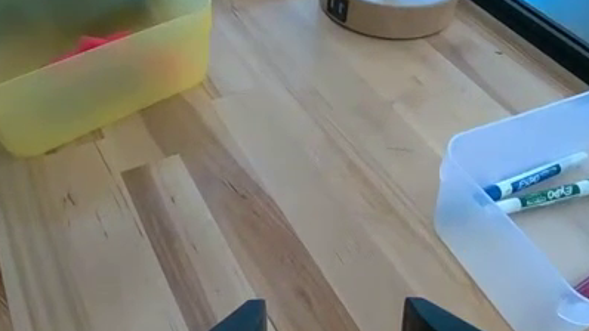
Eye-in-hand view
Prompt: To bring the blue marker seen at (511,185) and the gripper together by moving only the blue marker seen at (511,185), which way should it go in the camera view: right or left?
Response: left

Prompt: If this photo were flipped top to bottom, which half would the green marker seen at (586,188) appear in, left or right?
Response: right

